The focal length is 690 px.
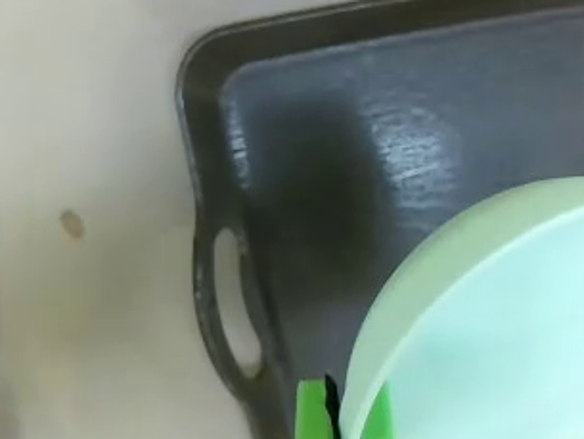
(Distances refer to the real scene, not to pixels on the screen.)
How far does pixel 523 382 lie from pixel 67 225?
0.265 m

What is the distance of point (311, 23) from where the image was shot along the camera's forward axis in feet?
1.147

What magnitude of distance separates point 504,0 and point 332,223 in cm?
15.6

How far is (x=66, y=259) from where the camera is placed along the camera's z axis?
36.1 cm

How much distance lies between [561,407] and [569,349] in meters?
0.018

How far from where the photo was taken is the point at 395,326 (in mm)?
129

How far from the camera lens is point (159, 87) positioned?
1.160ft

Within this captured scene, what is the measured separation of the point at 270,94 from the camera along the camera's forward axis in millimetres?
361

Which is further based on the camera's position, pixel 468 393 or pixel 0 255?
pixel 0 255

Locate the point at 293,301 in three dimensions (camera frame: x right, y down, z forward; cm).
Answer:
(0.1, 4.5, 37.7)

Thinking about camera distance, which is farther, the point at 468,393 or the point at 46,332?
the point at 46,332

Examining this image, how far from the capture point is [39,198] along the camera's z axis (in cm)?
35.3

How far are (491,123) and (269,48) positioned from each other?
0.129m

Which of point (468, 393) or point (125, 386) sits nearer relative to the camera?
point (468, 393)

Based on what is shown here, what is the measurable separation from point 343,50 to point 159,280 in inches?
6.21

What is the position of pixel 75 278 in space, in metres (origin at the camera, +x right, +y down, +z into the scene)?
(-0.117, 0.033, 0.364)

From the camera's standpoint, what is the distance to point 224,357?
0.379 meters

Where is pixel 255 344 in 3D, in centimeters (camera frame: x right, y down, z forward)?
(-2.0, 6.9, 38.0)

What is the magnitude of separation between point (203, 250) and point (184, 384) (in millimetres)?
80

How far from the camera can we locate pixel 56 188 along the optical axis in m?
0.354

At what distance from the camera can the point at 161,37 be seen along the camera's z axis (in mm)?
349
